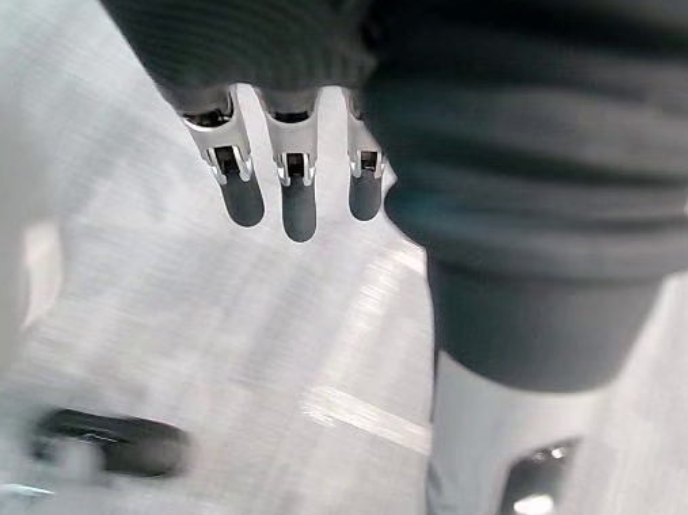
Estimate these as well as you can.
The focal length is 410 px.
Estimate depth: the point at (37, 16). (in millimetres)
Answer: 505
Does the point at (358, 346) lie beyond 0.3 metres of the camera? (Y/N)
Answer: Y
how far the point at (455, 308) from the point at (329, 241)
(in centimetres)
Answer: 56.1
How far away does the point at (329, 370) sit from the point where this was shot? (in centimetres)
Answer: 59.9
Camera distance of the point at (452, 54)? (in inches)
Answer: 2.0
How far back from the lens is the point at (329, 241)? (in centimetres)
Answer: 62.2
